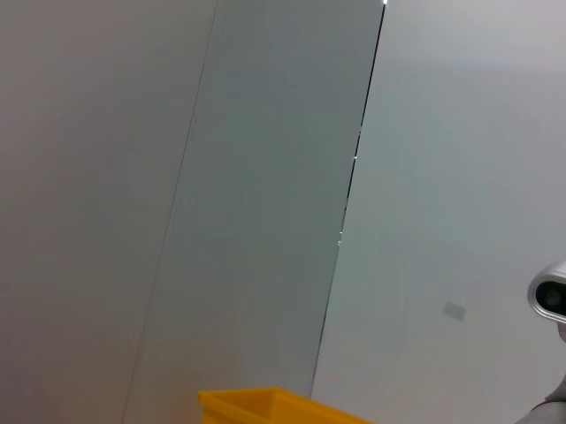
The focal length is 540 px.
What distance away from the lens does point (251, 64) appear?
2.120 feet

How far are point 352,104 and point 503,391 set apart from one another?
1.588 feet

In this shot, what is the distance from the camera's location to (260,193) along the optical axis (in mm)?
693

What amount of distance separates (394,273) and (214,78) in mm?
436

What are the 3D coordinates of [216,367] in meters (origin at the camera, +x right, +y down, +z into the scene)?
(-0.074, 0.187, 0.658)

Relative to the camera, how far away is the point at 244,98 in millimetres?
643

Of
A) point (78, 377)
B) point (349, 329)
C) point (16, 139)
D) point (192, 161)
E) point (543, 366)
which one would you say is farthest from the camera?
point (349, 329)

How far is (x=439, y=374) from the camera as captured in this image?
80.3cm

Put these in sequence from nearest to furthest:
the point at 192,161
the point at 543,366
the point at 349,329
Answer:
the point at 192,161 → the point at 543,366 → the point at 349,329

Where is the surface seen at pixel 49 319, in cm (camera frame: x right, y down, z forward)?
(-19.4, 9.0, 46.3)

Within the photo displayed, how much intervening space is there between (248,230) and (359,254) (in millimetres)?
265

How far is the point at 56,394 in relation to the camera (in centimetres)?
47.8

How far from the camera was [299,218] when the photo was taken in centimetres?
78.0

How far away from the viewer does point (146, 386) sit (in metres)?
0.565

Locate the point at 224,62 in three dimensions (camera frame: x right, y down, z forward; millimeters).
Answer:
(-60, -170, 605)

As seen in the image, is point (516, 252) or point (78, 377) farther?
point (516, 252)

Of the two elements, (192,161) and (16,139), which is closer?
(16,139)

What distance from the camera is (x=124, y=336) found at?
532 mm

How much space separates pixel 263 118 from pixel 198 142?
0.124 m

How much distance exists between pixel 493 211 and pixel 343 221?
9.02 inches

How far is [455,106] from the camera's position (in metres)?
0.857

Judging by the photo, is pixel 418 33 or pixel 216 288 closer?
pixel 216 288

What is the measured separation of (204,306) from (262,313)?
12.3 centimetres
